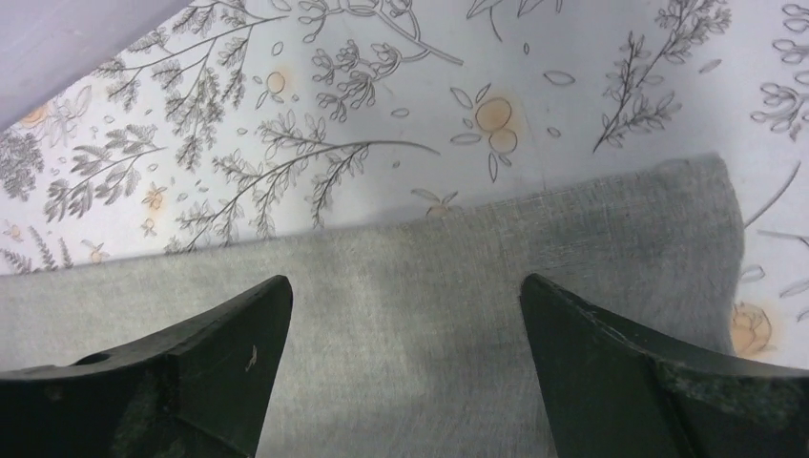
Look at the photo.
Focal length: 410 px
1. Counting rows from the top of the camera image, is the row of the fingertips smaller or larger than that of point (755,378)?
The row number is smaller for the fingertips.
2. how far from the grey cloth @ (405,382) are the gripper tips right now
Around 2.1 in to the grey cloth @ (405,382).
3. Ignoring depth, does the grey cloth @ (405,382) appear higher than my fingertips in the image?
No.
